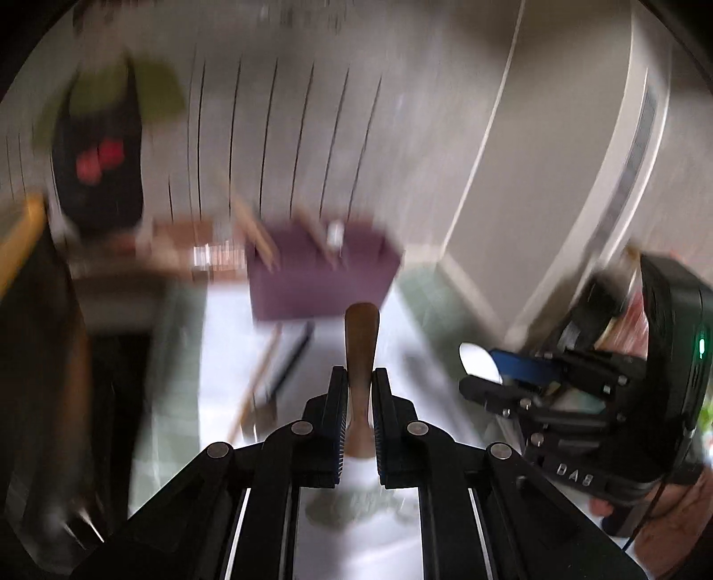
From where the camera sits, does point (474, 315) lie nearer than point (211, 412)? Reply YES or NO.
NO.
From where the camera sits, does point (399, 221) lie nearer than point (387, 116)? Reply YES or NO.
NO.
What distance is point (274, 111) from the camera at (inches)?
Roughly 9.4 inches.
What's the z-distance of point (194, 177) from the camera (inches)?
Roughly 10.1 inches.
Guess how far point (289, 385) is from the lens. Answer in inches.
Roughly 10.9 inches.
Can you measure point (399, 221) to point (274, 111) (inches)?
Roughly 9.3 inches.
